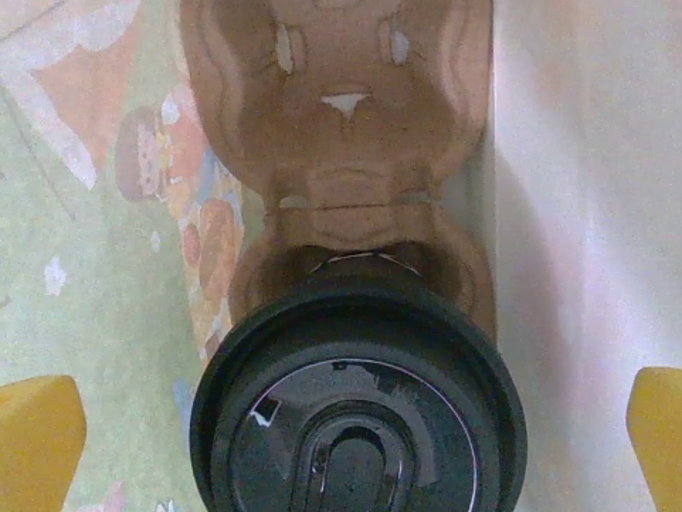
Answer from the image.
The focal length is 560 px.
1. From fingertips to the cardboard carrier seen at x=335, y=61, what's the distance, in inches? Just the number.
6.9
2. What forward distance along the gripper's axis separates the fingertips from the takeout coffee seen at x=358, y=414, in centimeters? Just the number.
2.7
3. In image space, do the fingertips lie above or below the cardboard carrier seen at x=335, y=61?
below
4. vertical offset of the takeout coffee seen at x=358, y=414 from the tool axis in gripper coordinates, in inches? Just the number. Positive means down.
1.3
